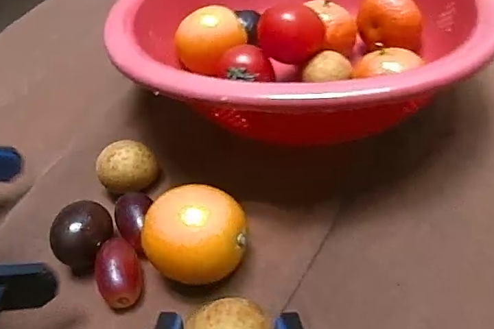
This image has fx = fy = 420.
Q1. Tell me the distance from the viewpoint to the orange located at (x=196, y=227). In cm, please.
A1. The orange located at (x=196, y=227) lies at roughly 13.4 centimeters from the camera.

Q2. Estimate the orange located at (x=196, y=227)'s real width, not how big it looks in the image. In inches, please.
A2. The estimated width of the orange located at (x=196, y=227) is 1.4 inches.

